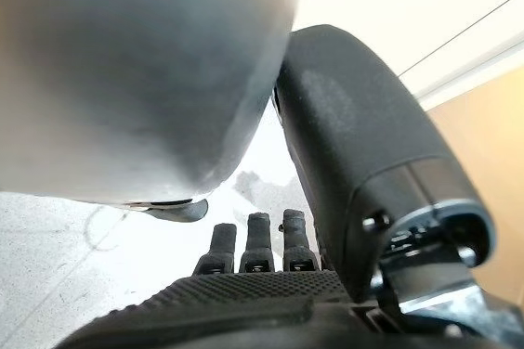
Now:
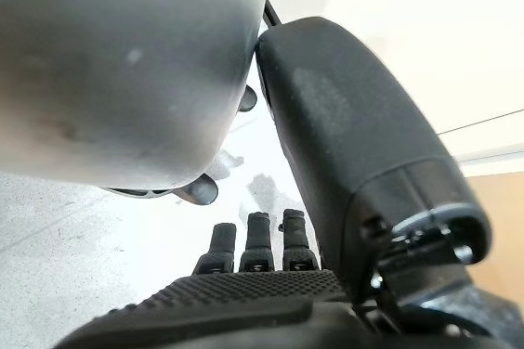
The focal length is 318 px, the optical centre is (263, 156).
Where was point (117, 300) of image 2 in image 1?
hidden
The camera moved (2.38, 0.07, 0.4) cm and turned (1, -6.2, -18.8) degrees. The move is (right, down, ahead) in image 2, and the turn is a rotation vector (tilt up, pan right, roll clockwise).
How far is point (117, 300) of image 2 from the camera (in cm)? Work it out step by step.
Match in image 1: hidden, so can't triangulate
Depth ≈ 61.6 cm
